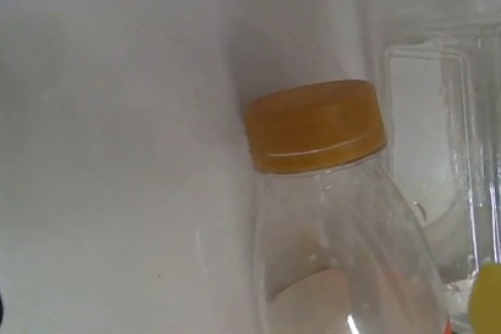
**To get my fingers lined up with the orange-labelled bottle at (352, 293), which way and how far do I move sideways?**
3.4 cm right.

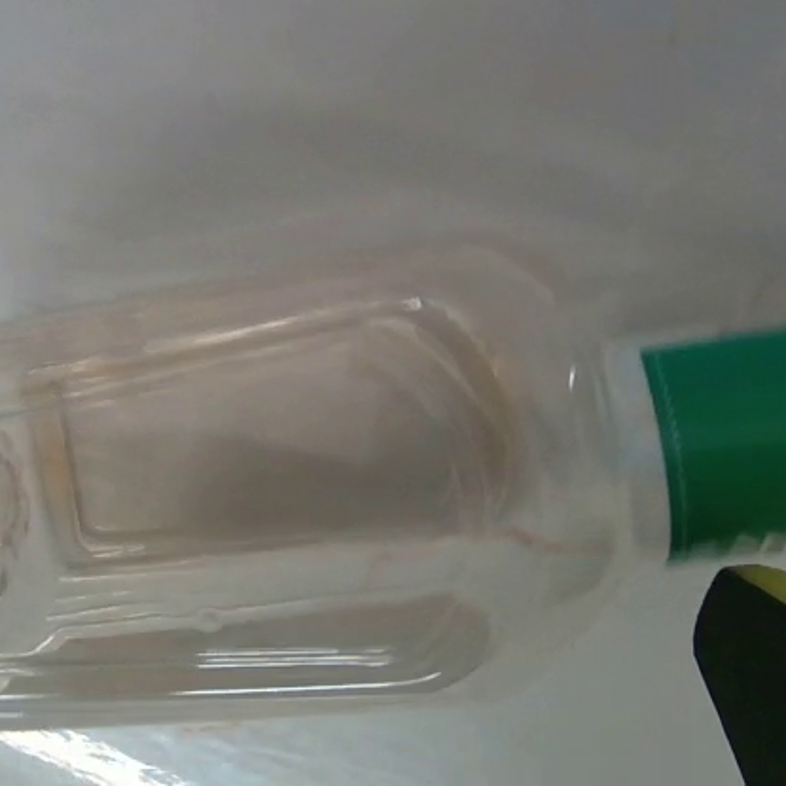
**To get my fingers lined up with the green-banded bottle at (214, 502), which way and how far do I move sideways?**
2.3 cm left.

